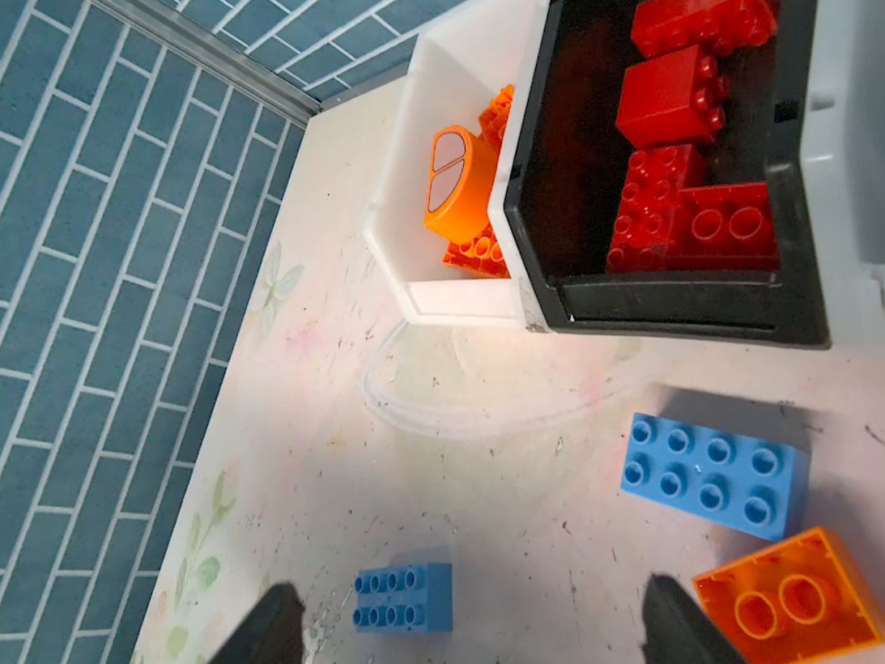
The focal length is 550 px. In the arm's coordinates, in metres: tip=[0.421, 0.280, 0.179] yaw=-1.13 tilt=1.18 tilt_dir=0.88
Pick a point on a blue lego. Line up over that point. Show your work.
Blue lego: at (733, 479)
Spot straight below the gripper: (767, 620)
Error right in the image: about -0.001 m
Error up in the image: about 0.043 m
Image right, in the arm's axes = (cos(yaw), sin(yaw)) = (cos(-1.13), sin(-1.13)) = (0.427, -0.904)
Image up, in the arm's axes = (-sin(yaw), cos(yaw)) = (0.904, 0.427)
Move = error right * image right + error up * image up = -0.001 * (0.427, -0.904) + 0.043 * (0.904, 0.427) = (0.038, 0.019) m
Goal = tip + move = (0.421, 0.280) + (0.038, 0.019) = (0.459, 0.299) m
Length of the move = sqrt(0.038^2 + 0.019^2) = 0.042 m
Lined up before moving (within 0.02 m)? 0.042 >= 0.02, so no
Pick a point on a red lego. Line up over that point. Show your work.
Red lego: at (721, 10)
Spot straight below the gripper: (767, 620)
Error right in the image: about 0.047 m, after correcting for the viewing angle (in raw pixels, the point is left of the landing spot)
Error up in the image: about 0.235 m
Image right, in the arm's axes = (cos(yaw), sin(yaw)) = (cos(-1.13), sin(-1.13)) = (0.427, -0.904)
Image up, in the arm's axes = (-sin(yaw), cos(yaw)) = (0.904, 0.427)
Move = error right * image right + error up * image up = 0.047 * (0.427, -0.904) + 0.235 * (0.904, 0.427) = (0.233, 0.058) m
Goal = tip + move = (0.421, 0.280) + (0.233, 0.058) = (0.654, 0.338) m
Length of the move = sqrt(0.233^2 + 0.058^2) = 0.240 m
Lined up before moving (within 0.02 m)? 0.240 >= 0.02, so no
